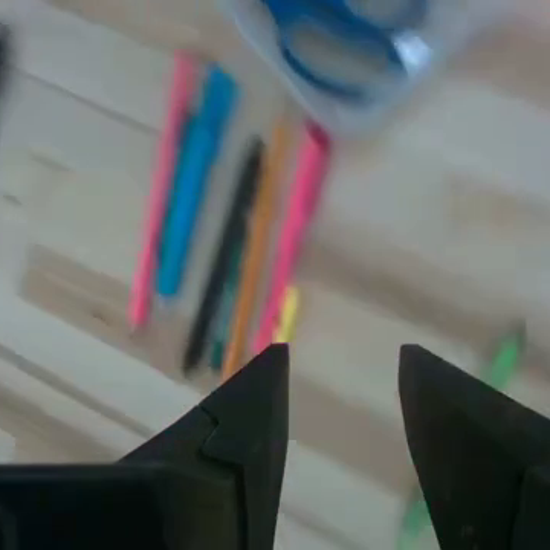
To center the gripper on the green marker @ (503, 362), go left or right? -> right
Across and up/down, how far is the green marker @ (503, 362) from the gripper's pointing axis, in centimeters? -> 9.8 to the right / 7.9 down
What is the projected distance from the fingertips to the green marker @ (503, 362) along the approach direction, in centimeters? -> 13.5
